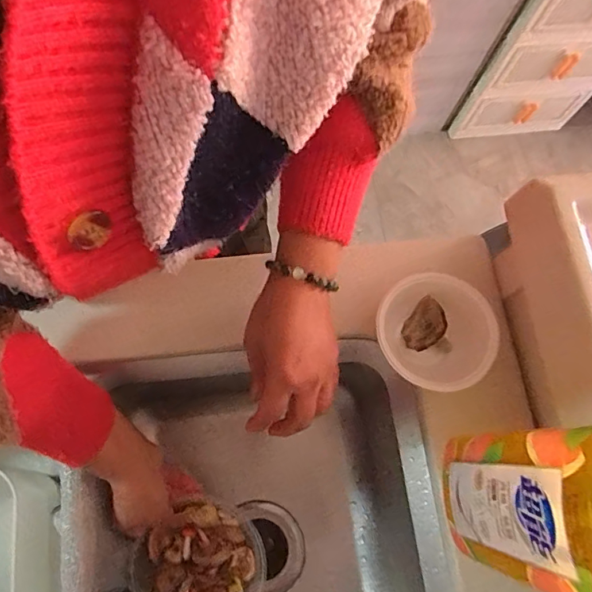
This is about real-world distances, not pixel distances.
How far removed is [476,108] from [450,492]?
1.37m

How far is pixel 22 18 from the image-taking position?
156 millimetres

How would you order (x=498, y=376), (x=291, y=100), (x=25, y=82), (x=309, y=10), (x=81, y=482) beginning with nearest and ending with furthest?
(x=25, y=82)
(x=309, y=10)
(x=291, y=100)
(x=81, y=482)
(x=498, y=376)

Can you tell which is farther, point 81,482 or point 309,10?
point 81,482

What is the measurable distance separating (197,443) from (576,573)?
1.434ft

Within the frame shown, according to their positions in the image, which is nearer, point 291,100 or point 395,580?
point 291,100

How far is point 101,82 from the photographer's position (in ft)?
0.66

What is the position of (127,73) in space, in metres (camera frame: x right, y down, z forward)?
(-0.076, -0.098, 0.207)

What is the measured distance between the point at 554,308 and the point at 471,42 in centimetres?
112.0

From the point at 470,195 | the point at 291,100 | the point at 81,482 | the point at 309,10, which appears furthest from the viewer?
the point at 470,195

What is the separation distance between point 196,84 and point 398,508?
0.52 meters

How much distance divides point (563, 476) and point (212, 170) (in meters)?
0.26

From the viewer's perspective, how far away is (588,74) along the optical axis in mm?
1387

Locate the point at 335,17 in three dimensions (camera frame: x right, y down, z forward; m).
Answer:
(0.017, -0.128, 0.225)

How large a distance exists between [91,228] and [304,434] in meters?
0.45

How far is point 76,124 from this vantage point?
0.661 ft

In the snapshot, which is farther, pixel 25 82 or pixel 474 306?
pixel 474 306

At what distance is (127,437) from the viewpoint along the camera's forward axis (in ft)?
1.37

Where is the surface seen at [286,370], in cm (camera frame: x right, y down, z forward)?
(-0.8, 5.7, 34.1)

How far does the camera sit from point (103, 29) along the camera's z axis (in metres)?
0.19

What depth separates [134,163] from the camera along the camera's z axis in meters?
0.23

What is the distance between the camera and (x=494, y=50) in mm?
1286

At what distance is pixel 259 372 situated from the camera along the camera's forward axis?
359 mm
